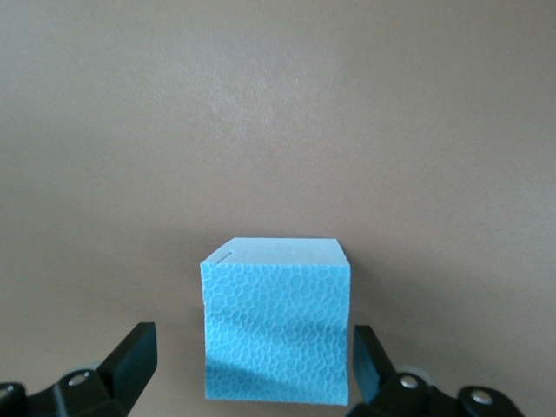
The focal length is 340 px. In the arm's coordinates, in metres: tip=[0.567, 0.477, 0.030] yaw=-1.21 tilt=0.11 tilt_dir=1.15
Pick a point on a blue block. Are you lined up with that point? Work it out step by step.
Blue block: pixel (277, 321)
Where the gripper would land: (258, 332)
Offset right in the picture ~ 0.011 m
Offset up in the picture ~ 0.016 m
Picture right, in the arm's axes = (cos(yaw), sin(yaw)) = (cos(-1.21), sin(-1.21)) = (0.353, -0.936)
Picture up, in the arm's axes = (-sin(yaw), cos(yaw)) = (0.936, 0.353)
Move = offset right * picture right + offset up * picture up = 0.011 * (0.353, -0.936) + 0.016 * (0.936, 0.353) = (0.019, -0.005) m
New position = tip + move = (0.567, 0.477) + (0.019, -0.005) = (0.586, 0.472) m
Length of the move = sqrt(0.019**2 + (-0.005)**2) = 0.01965 m
Lined up (within 0.02 m)? 0.01965 < 0.02, so yes
